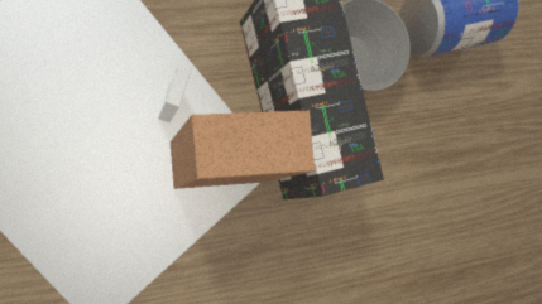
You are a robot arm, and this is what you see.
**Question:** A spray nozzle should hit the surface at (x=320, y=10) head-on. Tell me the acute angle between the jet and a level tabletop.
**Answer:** ~90 deg.

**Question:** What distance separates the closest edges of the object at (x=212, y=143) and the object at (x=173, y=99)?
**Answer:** ~0.020 metres.

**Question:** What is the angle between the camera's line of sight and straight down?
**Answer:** ~21 deg.

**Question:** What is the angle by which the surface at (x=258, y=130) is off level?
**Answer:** ~0 deg.

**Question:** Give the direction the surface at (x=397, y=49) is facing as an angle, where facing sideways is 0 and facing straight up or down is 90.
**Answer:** ~41 deg.

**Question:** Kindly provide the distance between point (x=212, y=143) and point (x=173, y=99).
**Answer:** ~0.083 metres.

